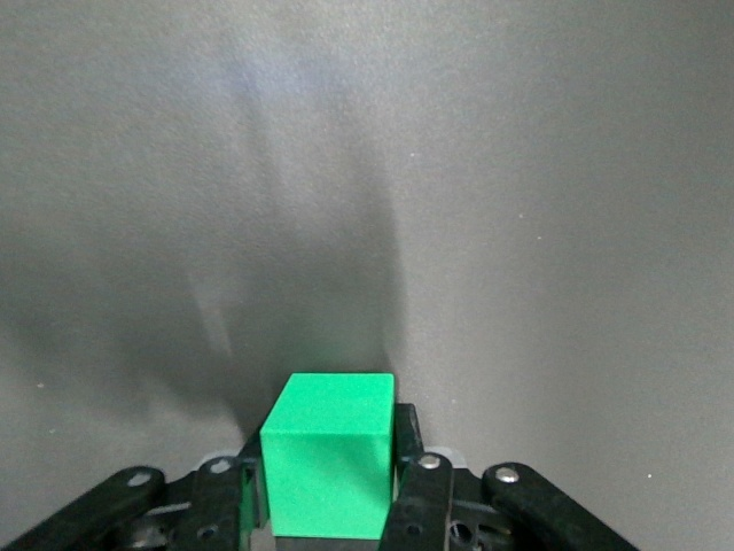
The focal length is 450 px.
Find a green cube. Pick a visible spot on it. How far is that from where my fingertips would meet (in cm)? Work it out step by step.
Where the fingertips would meet: at (342, 448), depth ~ 16.4 cm
Green cube: at (327, 455), depth ~ 12.3 cm
Forward = object depth - fingertip depth = 12.3 - 16.4 = -4.1 cm
Right of the fingertips ~ -0.2 cm
Down from the fingertips ~ -1.4 cm
Total distance = sqrt(forward**2 + right**2 + down**2) = sqrt((-4.1)**2 + (-0.2)**2 + (-1.4)**2) = 4.3 cm
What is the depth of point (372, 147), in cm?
14.2
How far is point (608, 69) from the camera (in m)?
0.152
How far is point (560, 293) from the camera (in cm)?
17.0
